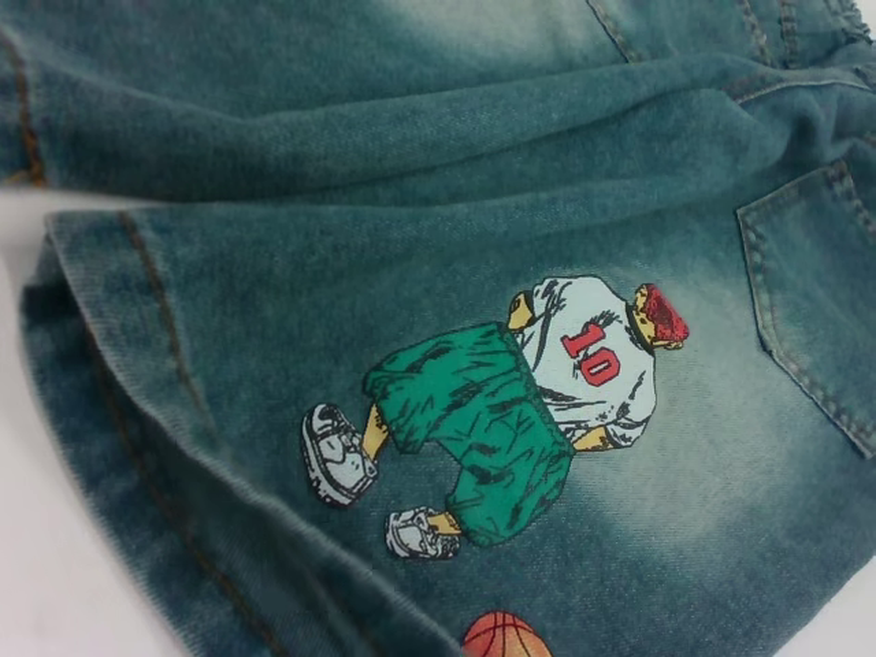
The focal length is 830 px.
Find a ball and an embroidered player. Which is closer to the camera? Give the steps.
Ball: pixel (497, 635), depth ≈ 20.9 cm
Embroidered player: pixel (542, 389), depth ≈ 25.2 cm
Comparison: 20.9 < 25.2
Closer: ball
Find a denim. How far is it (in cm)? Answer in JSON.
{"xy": [393, 164], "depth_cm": 23.4}
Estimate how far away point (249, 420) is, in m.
0.19
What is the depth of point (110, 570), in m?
0.17
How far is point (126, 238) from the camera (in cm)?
17.5
